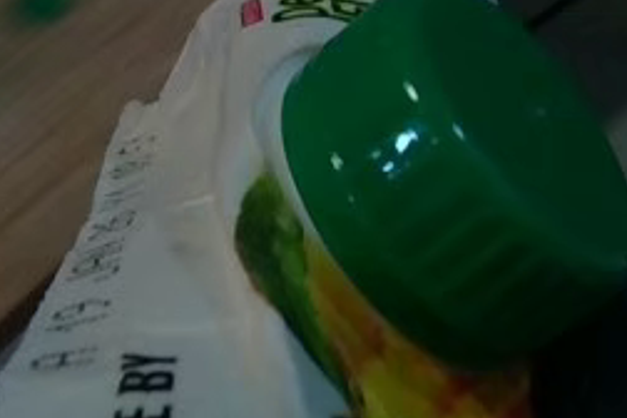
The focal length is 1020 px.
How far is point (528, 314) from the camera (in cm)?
6.4
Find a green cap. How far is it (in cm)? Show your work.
Location: (449, 160)
Edge pixels: (342, 35), (577, 322)
Apparent span = √((577 - 342)² + (322 - 35)²) = 371 px
True span ≈ 2.4 cm
Depth = focal length × true span / apparent span = 1020 × 2.4 / 371 = 6.6 cm
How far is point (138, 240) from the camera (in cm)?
7.0
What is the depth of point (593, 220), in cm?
6.6
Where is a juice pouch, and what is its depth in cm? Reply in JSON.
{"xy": [267, 379], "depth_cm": 6.0}
